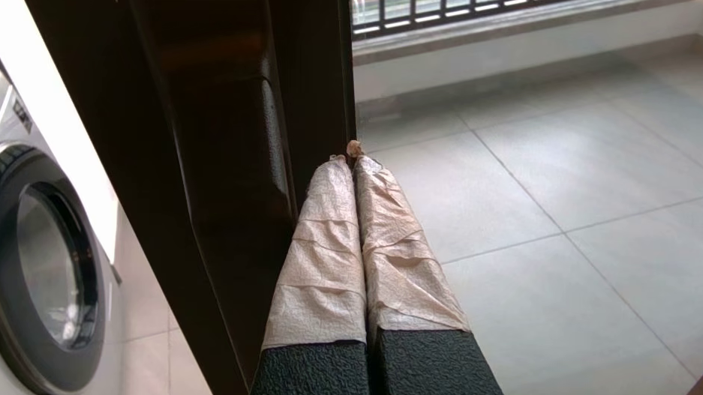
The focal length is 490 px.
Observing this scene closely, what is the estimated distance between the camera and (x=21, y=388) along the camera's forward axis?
67.9cm

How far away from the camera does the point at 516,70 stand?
7.351ft

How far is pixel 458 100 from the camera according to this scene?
87.82 inches

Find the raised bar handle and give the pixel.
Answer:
(274, 142)

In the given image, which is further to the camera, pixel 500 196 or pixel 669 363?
pixel 500 196

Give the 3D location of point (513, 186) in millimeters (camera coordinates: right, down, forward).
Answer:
(578, -40, 1814)

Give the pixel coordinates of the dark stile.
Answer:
(215,74)

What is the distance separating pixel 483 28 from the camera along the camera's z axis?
2.126 m

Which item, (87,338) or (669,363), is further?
(669,363)

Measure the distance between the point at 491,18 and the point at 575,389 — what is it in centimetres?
162.3

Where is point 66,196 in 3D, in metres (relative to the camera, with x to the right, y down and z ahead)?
(-0.569, -0.002, 0.925)

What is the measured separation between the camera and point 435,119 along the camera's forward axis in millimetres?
2146

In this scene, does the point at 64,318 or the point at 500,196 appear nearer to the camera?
the point at 64,318

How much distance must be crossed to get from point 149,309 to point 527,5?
6.652ft

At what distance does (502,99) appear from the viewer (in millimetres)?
2236

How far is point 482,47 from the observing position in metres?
2.133

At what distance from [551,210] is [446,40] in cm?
83.9

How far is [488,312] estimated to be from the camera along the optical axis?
1.390 m

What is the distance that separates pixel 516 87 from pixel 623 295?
45.57 inches
